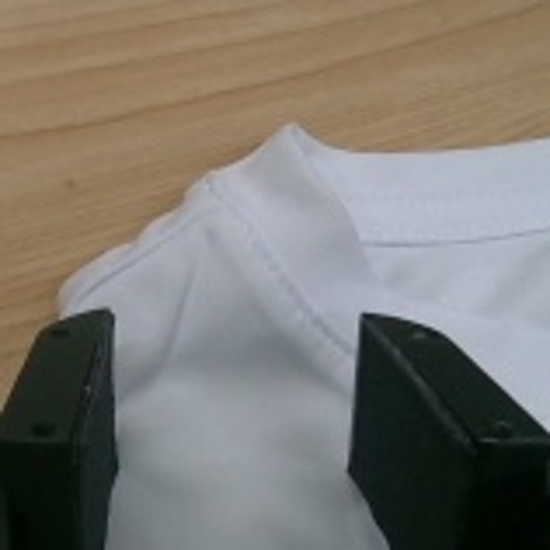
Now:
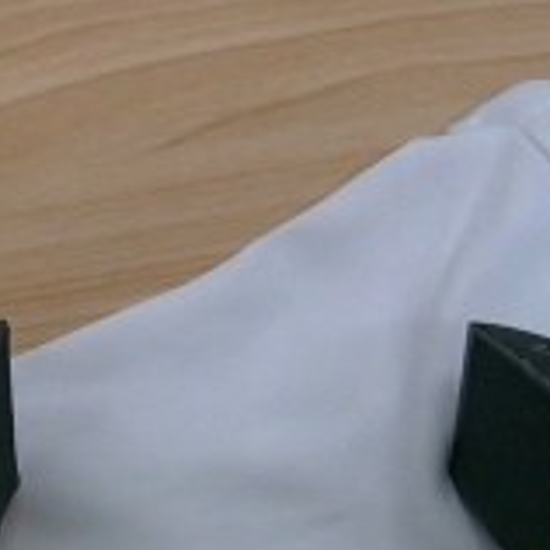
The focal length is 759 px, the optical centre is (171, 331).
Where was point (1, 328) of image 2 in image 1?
on the gripper
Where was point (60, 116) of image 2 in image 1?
out of view
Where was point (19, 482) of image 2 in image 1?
on the gripper
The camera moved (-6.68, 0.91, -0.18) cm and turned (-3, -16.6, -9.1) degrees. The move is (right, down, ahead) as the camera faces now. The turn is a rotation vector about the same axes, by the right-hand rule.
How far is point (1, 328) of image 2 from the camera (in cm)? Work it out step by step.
Match in image 1: it moves with the camera, so can't triangulate
Depth by eye ≈ 9.4 cm
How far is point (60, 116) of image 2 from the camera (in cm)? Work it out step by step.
Match in image 1: out of view, so can't triangulate
Depth by eye ≈ 14.7 cm
